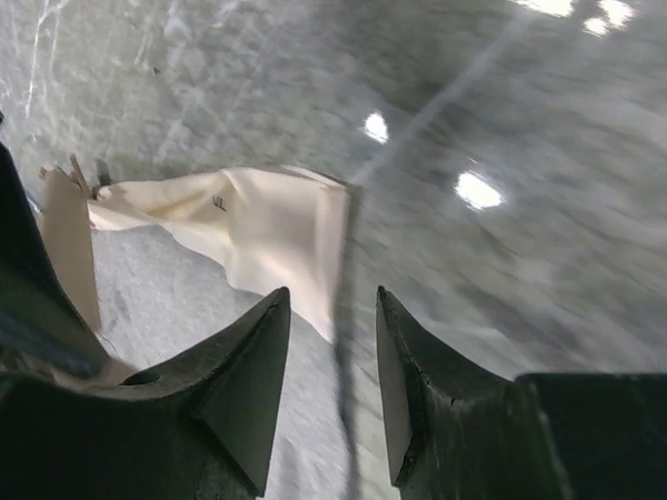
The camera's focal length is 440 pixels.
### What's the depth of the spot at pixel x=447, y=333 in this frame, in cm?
The distance from the camera to the spot at pixel x=447, y=333 is 17.9 cm.

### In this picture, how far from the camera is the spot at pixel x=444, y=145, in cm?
From where the picture was taken, the spot at pixel x=444, y=145 is about 15.9 cm away.

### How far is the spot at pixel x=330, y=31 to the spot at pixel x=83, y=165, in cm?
The direct distance between the spot at pixel x=330, y=31 and the spot at pixel x=83, y=165 works out to 28.4 cm.

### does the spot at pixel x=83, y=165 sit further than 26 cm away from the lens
yes

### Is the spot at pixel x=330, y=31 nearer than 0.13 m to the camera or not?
no

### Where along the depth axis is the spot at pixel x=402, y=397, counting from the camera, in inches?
The spot at pixel x=402, y=397 appears at a camera distance of 3.0 in.

